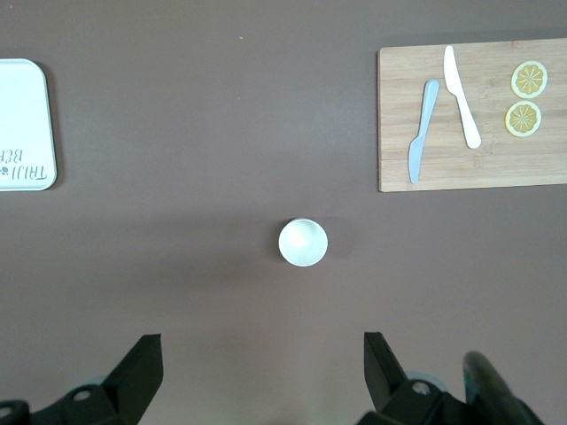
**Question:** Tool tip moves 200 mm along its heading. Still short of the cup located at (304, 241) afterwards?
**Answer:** Yes

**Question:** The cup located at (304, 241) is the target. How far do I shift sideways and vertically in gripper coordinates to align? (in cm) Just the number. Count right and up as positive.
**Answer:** +4.8, -4.0

